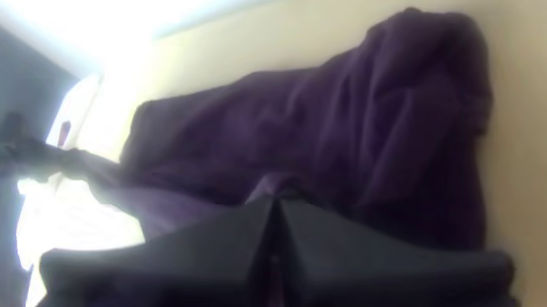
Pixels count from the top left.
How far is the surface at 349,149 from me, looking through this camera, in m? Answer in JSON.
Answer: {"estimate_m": 0.242}
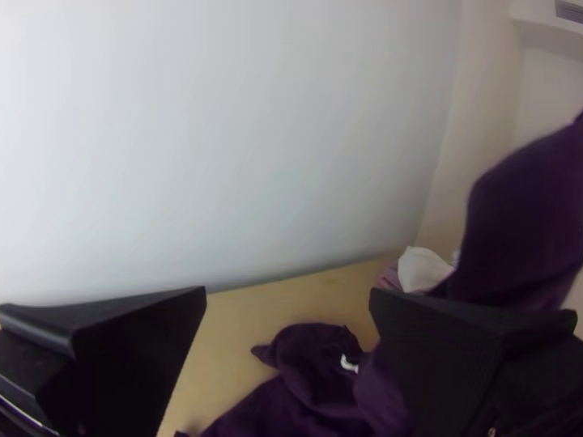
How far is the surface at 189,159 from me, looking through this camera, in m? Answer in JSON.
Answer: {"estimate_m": 0.521}
